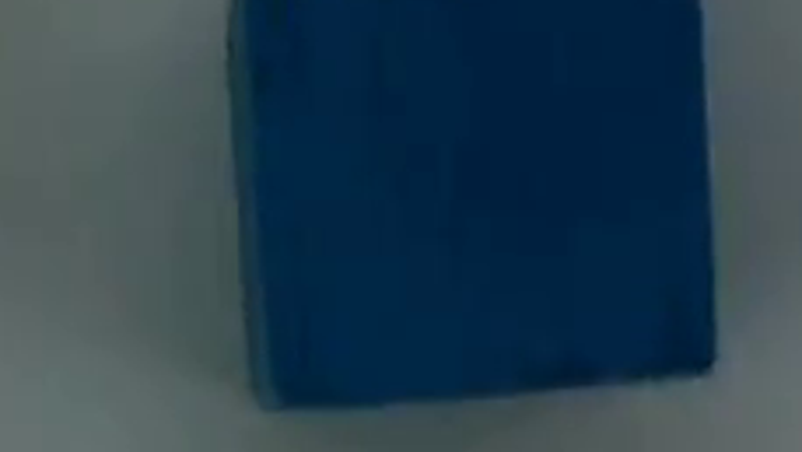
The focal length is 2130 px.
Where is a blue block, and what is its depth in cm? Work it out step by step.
Position in the image: (471, 117)
Opposite edges: (240, 177), (704, 141)
Apparent size = √((704 − 240)² + (177 − 141)²) = 465 px
True size ≈ 5.0 cm
Distance = focal length × true size ÷ apparent size = 2130 × 5.0 ÷ 465 = 22.9 cm
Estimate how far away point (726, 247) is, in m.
0.279
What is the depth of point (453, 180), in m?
0.230
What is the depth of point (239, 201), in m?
0.272
